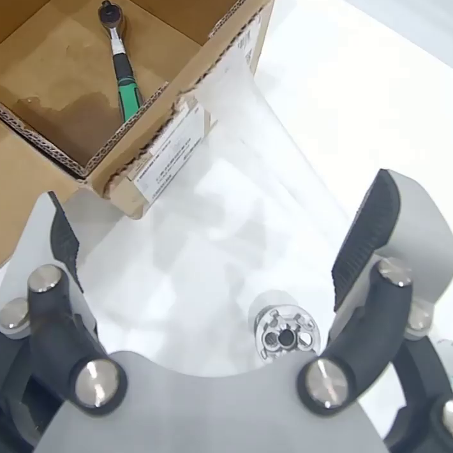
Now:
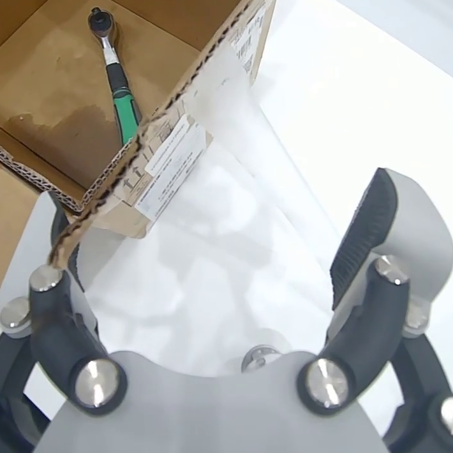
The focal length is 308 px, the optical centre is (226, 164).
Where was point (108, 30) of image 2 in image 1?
[117, 22]
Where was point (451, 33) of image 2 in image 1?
[435, 29]
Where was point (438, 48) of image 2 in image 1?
[423, 43]
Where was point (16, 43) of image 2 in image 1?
[28, 32]
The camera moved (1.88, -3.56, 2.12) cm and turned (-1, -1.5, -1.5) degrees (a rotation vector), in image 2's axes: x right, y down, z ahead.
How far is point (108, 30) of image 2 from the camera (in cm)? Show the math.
Match in image 1: (117, 22)
Lens distortion: too large to triangulate
Estimated depth ~ 35.2 cm
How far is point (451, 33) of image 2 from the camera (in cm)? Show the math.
Match in image 1: (435, 29)
Lens distortion: too large to triangulate
Estimated depth ~ 117.6 cm
